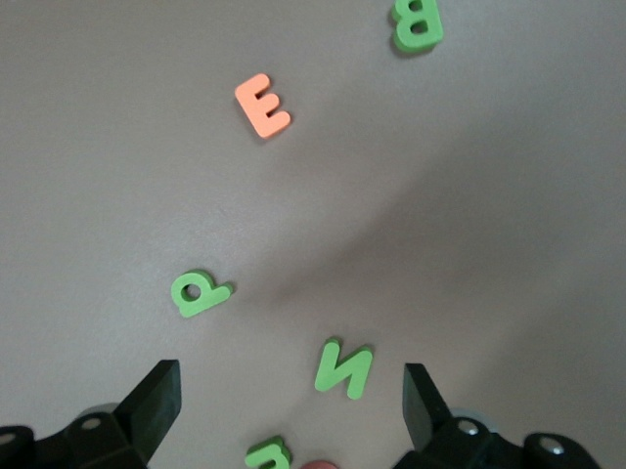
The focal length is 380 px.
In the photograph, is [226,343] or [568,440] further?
[226,343]

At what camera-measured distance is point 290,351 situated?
0.23 meters

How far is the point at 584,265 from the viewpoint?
231 millimetres

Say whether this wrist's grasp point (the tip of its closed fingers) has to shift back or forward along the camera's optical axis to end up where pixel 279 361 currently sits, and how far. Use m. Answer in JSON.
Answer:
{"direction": "forward", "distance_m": 0.071}

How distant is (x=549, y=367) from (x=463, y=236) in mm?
102

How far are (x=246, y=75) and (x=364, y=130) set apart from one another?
7.4 centimetres

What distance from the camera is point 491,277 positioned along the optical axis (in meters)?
0.23

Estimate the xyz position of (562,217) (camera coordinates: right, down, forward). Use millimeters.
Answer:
(149, -13, 227)

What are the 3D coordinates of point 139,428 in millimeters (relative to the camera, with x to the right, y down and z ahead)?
(-55, 59, 117)

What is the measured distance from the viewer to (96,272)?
22.7 centimetres

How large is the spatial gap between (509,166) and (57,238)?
0.27 metres

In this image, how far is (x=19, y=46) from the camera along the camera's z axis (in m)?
0.21

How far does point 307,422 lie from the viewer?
9.47 inches

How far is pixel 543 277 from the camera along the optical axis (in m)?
0.23

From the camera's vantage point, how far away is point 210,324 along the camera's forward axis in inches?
9.13

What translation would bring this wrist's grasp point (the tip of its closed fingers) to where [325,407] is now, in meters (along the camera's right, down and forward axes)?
(0.016, 0.045, 0.075)

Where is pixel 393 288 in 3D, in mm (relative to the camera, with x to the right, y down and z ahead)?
(47, 30, 231)

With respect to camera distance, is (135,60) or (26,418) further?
(26,418)

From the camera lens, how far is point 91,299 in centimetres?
22.9

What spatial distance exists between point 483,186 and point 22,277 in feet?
0.93

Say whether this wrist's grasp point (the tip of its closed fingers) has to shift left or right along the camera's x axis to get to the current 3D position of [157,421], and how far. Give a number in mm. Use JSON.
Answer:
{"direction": "left", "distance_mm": 44}

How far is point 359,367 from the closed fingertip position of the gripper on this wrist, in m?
0.08

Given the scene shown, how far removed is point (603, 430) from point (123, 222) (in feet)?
1.08

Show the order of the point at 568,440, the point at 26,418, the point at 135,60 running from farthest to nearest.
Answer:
1. the point at 26,418
2. the point at 135,60
3. the point at 568,440

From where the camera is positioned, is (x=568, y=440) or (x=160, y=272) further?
(x=160, y=272)

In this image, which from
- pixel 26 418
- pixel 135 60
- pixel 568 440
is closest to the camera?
pixel 568 440

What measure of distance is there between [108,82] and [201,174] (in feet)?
0.24
